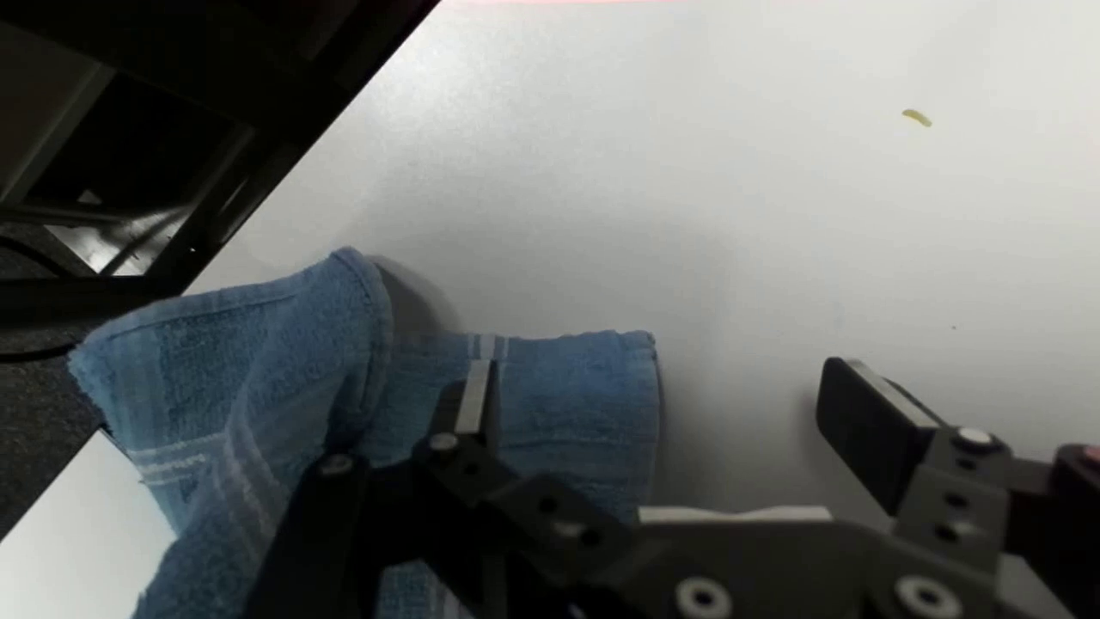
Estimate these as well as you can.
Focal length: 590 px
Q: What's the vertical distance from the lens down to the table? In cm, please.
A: 21.7 cm
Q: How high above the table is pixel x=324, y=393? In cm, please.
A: 6.0 cm
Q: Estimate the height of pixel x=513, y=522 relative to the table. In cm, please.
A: 13.3 cm
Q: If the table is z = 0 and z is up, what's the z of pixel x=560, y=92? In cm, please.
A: 0.0 cm
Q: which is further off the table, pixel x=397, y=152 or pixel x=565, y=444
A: pixel x=565, y=444
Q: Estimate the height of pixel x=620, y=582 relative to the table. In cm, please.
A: 14.6 cm
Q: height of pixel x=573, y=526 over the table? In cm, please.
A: 13.4 cm
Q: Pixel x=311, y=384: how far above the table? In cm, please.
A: 6.2 cm
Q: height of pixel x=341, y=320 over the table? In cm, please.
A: 4.8 cm
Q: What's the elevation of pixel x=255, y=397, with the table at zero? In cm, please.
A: 6.4 cm
